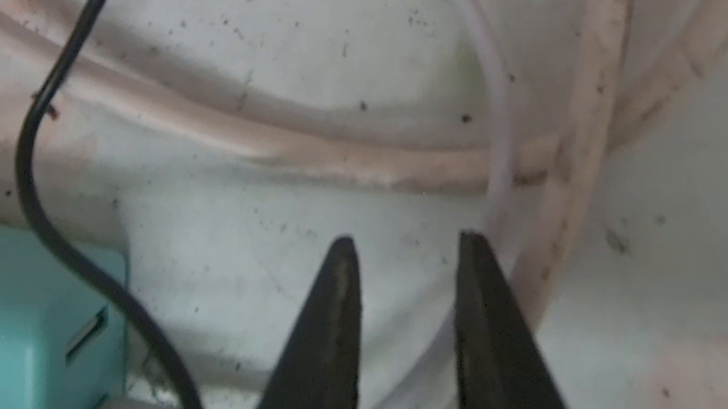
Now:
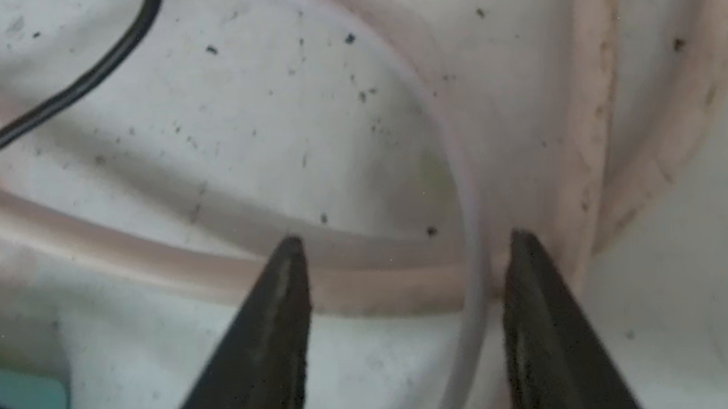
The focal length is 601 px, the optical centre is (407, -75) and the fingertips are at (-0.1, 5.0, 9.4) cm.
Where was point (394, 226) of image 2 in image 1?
[429, 112]
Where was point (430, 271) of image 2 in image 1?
[462, 155]
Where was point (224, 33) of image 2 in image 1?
out of view
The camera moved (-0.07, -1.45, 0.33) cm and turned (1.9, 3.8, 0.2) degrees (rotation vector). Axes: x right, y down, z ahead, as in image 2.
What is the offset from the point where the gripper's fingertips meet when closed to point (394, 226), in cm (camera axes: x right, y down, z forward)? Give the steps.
Match in image 1: (429, 112)
Lens distortion: small, but non-square pixels can throw off triangulation
Depth ≈ 11.2 cm
Right of the camera ≈ -0.2 cm
Down from the camera ≈ 5.2 cm
From the fingertips = (right, down, depth) - fingertips = (-0.2, 5.2, 11.2) - (-0.1, 5.0, 9.4) = (-0.1, 0.2, 1.8) cm
Would closing now pinch that exact spot? no
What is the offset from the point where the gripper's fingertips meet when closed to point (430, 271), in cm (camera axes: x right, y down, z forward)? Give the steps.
Match in image 1: (462, 155)
Lens distortion: small, but non-square pixels can throw off triangulation
Depth ≈ 10.9 cm
Right of the camera ≈ 0.4 cm
Down from the camera ≈ 5.9 cm
From the fingertips = (right, down, depth) - fingertips = (0.4, 5.9, 10.9) - (-0.1, 5.0, 9.4) = (0.5, 0.9, 1.5) cm
Would closing now pinch that exact spot? maybe
